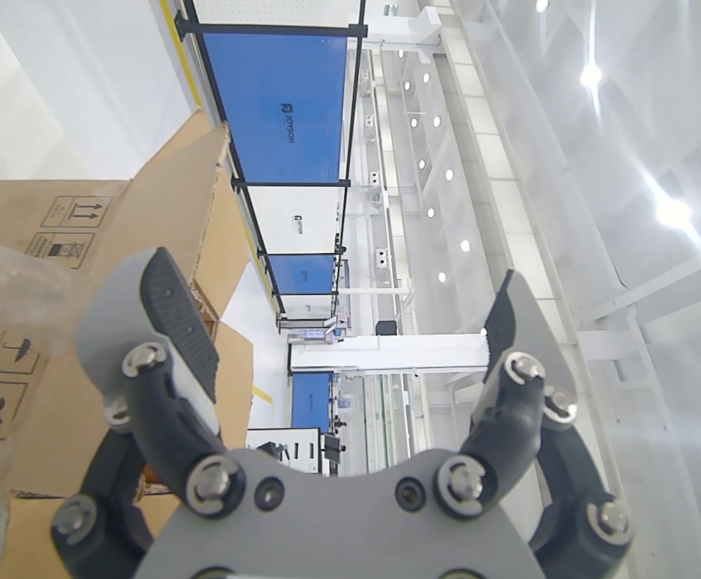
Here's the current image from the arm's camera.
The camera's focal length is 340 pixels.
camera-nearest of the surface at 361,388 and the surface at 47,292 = The surface at 47,292
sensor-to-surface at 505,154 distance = 22ft
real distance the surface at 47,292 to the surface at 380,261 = 26ft
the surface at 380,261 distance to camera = 26ft
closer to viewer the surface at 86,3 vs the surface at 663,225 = The surface at 86,3
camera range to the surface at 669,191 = 13ft
